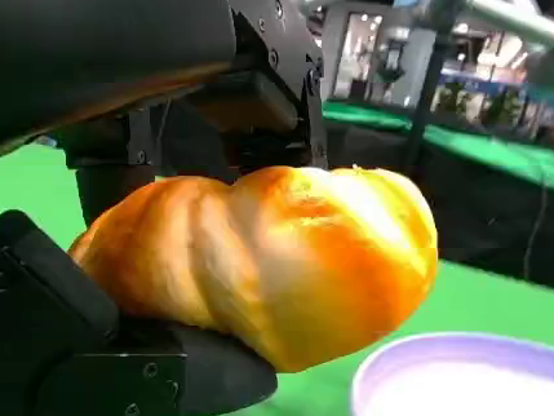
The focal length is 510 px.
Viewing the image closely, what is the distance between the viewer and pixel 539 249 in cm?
87.8

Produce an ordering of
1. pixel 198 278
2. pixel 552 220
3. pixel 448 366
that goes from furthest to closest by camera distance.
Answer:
1. pixel 552 220
2. pixel 448 366
3. pixel 198 278

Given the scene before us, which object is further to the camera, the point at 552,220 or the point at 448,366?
the point at 552,220

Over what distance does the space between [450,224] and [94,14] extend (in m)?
0.917

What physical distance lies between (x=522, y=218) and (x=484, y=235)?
0.214ft

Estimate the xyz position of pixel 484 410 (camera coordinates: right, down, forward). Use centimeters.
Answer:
(10.2, 10.0, 25.6)

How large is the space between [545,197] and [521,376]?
0.660 m

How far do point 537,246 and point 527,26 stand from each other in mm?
786

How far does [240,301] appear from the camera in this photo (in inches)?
4.26

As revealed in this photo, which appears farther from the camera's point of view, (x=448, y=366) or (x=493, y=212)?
(x=493, y=212)

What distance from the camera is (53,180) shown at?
580mm

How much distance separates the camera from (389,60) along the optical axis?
1.551 metres

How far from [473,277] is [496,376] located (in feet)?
0.779

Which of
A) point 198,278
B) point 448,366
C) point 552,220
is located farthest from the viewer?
point 552,220

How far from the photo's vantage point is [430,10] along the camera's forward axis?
4.737 feet

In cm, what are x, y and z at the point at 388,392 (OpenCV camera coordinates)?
(5.3, 8.8, 24.6)

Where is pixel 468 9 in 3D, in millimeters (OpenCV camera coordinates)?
(523, -546, 1421)

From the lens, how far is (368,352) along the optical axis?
0.993 ft

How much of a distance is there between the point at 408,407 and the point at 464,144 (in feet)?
2.668

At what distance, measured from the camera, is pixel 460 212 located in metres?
0.909

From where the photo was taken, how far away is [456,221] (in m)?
0.914

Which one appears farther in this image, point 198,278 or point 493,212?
point 493,212

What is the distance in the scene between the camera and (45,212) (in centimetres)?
45.5
